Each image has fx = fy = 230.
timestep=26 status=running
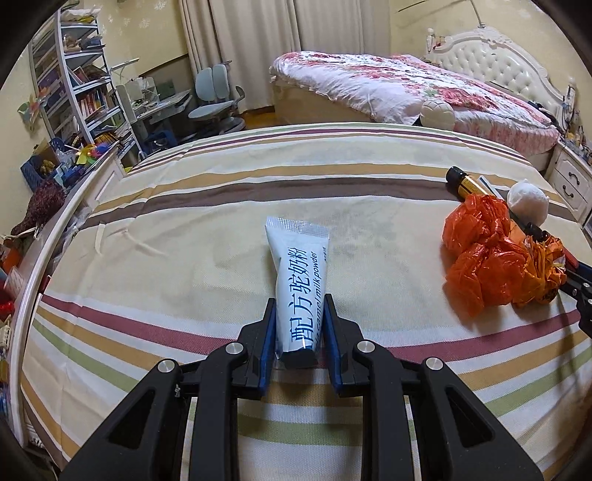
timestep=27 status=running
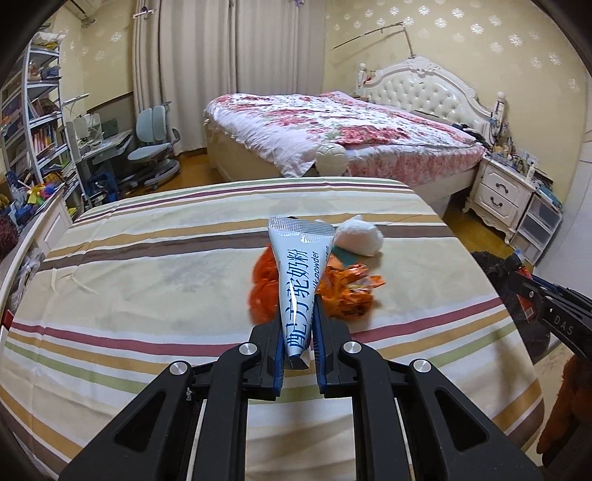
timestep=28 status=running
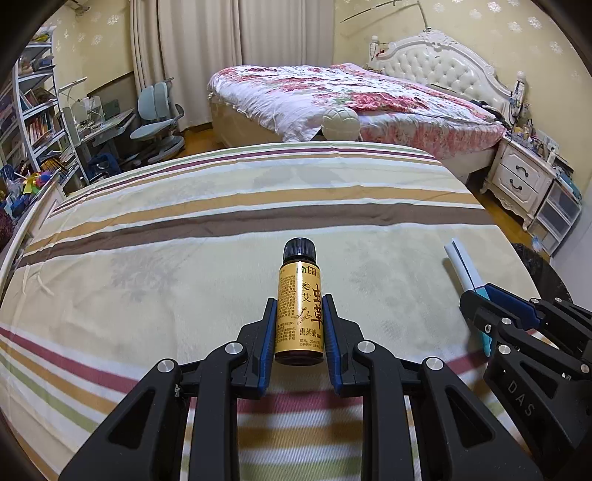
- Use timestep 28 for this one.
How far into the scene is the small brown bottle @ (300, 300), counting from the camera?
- around 10.3 centimetres
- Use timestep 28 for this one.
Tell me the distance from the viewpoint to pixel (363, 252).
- around 16.6 centimetres
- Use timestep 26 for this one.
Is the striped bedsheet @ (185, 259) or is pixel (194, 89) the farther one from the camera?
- pixel (194, 89)
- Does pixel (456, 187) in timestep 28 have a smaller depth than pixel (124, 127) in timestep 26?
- yes
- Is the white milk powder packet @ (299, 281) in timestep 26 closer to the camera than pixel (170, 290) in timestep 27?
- yes
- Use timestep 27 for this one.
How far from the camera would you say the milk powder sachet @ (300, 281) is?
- around 10.4 centimetres
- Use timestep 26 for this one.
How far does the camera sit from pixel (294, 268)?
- around 10.8 centimetres
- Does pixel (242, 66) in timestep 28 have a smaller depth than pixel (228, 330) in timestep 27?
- no
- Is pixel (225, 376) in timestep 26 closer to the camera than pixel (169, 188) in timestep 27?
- yes
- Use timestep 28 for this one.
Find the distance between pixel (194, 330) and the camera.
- around 12.5 centimetres
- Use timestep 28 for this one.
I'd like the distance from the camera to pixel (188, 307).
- around 13.5 centimetres
